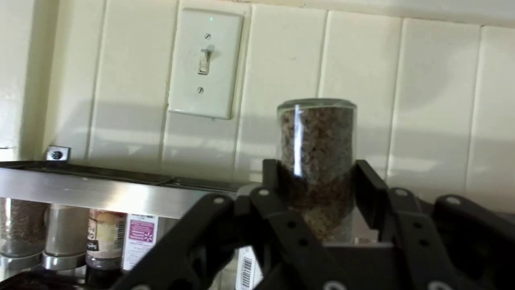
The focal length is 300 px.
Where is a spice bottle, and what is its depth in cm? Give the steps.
Position in the image: (317, 120)
Endpoints: (279, 169), (352, 170)
Size in pixels = sqrt((352 - 279)^2 + (170 - 169)^2) = 73 px
Real size: about 3.7 cm
Depth = focal length * real size / size in pixels = 300 * 3.7 / 73 = 15.2 cm
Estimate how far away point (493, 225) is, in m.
0.103
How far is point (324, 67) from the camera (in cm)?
32.2
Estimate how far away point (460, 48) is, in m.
0.316
